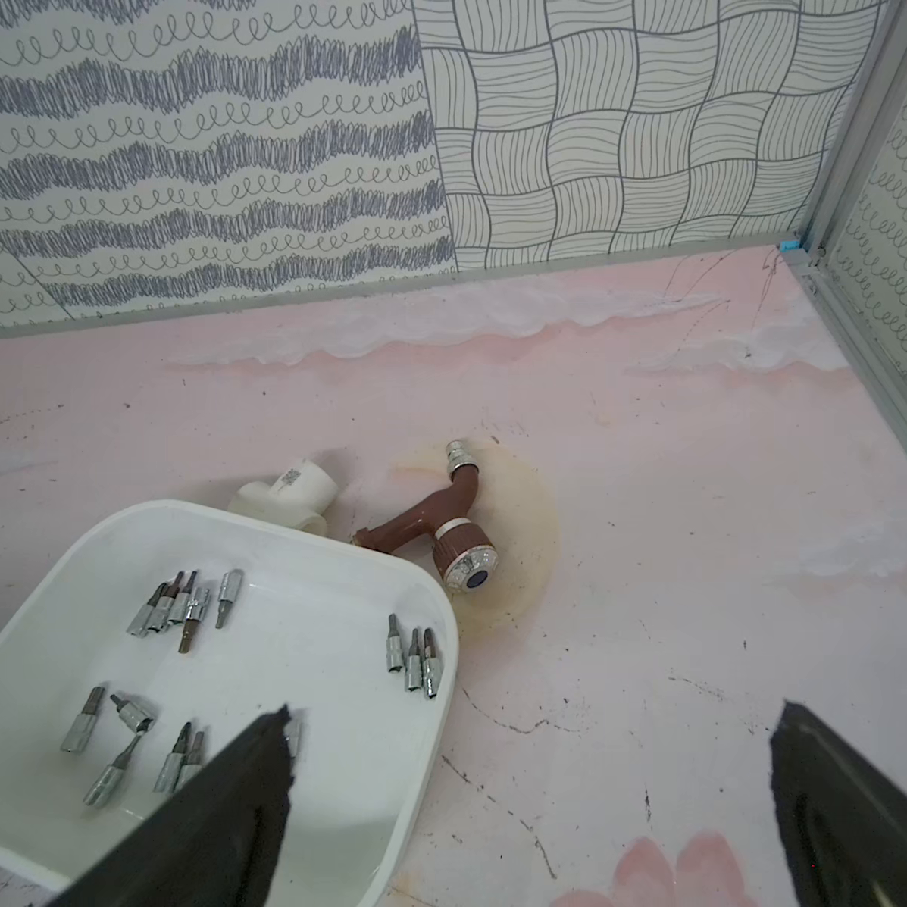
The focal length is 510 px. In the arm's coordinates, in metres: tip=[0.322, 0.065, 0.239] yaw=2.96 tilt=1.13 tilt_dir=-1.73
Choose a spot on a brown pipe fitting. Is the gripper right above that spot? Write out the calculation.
Brown pipe fitting: pixel (464, 554)
Spot straight below the gripper: (548, 827)
Gap right in the image ~ -0.049 m
Gap up in the image ~ 0.127 m
Image right, in the arm's axes = (cos(yaw), sin(yaw)) = (cos(2.96), sin(2.96)) = (-0.984, 0.181)
Image up, in the arm's axes = (-sin(yaw), cos(yaw)) = (-0.181, -0.984)
Move = gap right * image right + gap up * image up = -0.049 * (-0.984, 0.181) + 0.127 * (-0.181, -0.984) = (0.025, -0.134) m
Goal = tip + move = (0.322, 0.065) + (0.025, -0.134) = (0.347, -0.069) m
Length of the move = sqrt(0.025**2 + (-0.134)**2) = 0.136 m
Lined up (within 0.02 m)? 0.136 >= 0.02, so no
